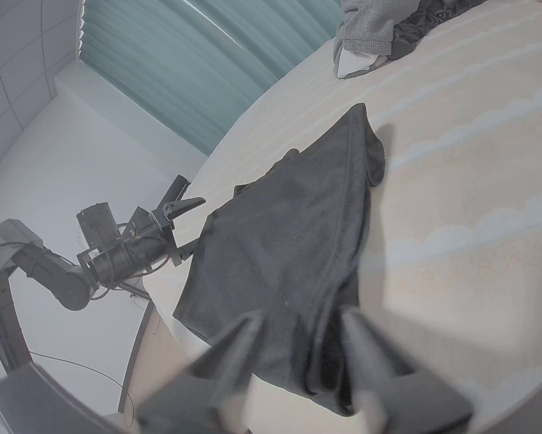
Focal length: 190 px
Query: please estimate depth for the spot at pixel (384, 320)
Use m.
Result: 0.085
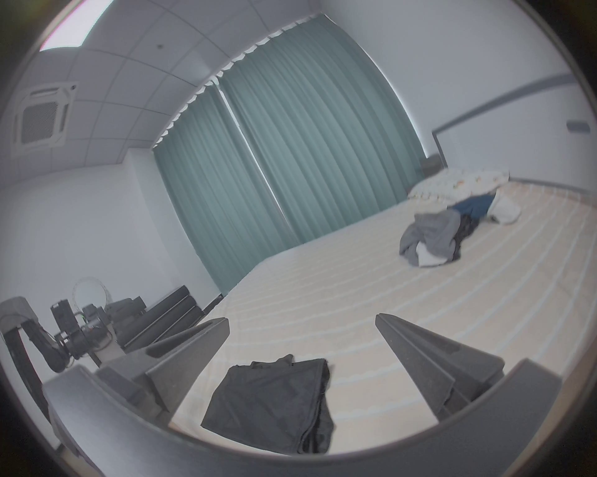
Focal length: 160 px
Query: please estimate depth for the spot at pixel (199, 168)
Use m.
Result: 1.909
